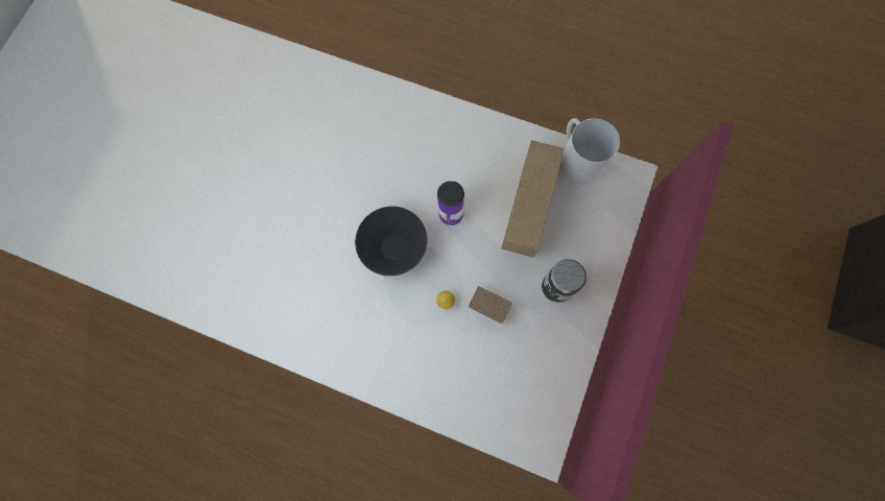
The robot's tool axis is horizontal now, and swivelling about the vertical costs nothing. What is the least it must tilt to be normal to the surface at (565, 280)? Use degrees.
about 90°
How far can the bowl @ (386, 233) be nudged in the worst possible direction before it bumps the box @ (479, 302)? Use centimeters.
about 12.8 centimetres
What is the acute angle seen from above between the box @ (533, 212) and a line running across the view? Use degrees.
about 74°
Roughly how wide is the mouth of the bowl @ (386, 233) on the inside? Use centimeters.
about 14.3 centimetres
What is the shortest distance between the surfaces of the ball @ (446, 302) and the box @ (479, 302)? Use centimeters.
about 2.8 centimetres
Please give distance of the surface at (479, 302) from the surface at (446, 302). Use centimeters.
about 6.8 centimetres
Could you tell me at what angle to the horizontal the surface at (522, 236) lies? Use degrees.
about 0°
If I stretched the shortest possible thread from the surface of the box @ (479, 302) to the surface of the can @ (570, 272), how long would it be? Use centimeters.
about 7.1 centimetres
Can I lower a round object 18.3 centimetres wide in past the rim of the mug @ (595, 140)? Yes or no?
no
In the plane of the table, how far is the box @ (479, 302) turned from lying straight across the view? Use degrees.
about 27°
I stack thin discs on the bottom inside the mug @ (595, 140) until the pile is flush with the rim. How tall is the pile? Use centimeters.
about 11.4 centimetres
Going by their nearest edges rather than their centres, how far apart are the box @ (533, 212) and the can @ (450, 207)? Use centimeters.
about 9.7 centimetres
